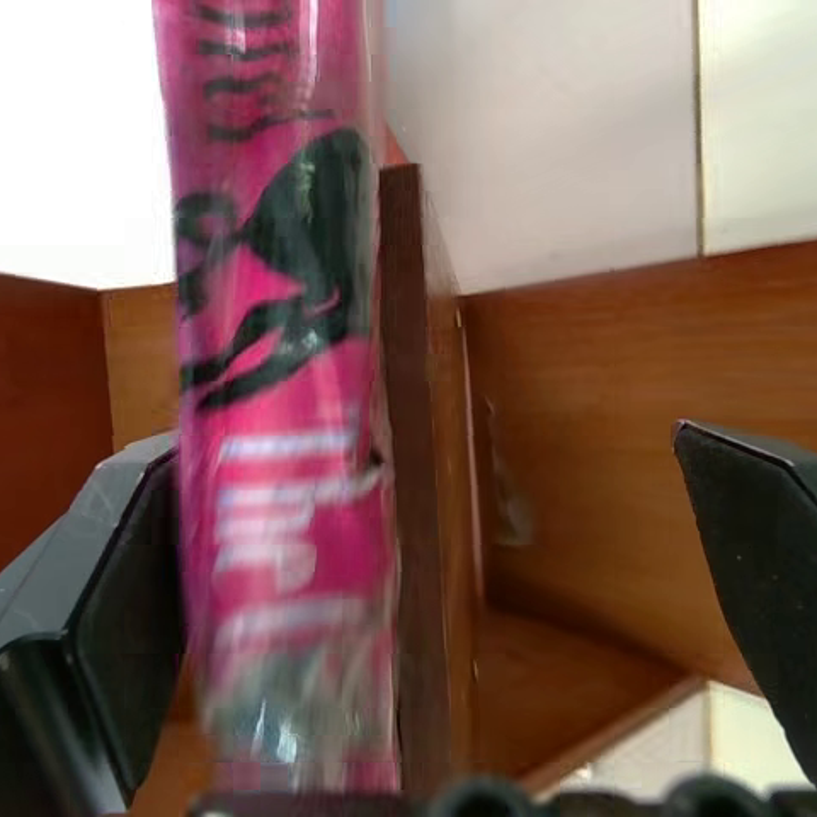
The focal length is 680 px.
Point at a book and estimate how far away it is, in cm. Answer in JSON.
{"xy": [278, 426], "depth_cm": 6.8}
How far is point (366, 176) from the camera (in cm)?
7.4
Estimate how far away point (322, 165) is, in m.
0.069
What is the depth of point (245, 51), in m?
0.068
